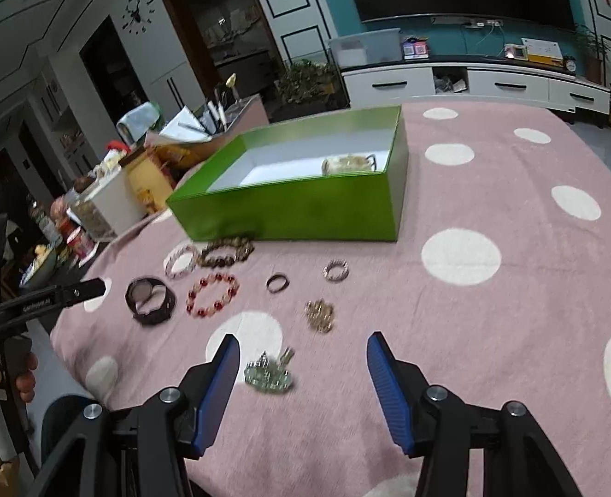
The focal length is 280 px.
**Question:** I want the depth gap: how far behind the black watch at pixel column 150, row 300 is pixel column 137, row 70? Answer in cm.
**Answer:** 202.0

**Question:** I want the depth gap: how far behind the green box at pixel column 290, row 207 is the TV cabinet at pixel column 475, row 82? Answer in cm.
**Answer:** 108.1

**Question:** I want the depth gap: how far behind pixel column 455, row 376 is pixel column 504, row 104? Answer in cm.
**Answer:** 30.6

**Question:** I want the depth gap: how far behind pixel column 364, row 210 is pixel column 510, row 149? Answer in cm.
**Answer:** 7.8

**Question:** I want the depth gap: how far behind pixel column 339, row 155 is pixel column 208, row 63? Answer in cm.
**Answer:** 191.3

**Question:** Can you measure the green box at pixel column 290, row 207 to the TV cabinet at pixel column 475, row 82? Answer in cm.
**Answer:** 186.0

